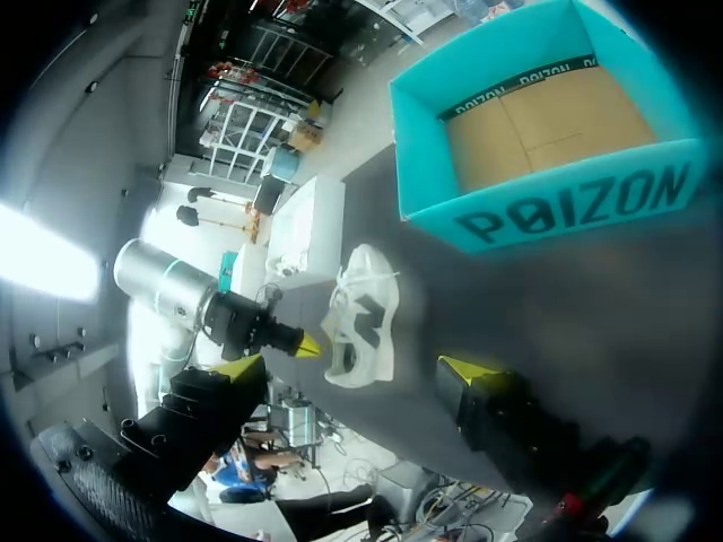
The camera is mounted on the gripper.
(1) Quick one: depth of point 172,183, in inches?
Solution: About 141.8 in
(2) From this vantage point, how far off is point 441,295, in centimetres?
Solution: About 37.6 cm
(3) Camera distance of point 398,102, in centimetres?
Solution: About 30.6 cm
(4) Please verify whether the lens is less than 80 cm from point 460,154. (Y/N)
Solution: Y
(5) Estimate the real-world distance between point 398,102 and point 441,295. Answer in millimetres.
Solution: About 326 mm
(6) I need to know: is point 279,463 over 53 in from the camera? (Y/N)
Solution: Y
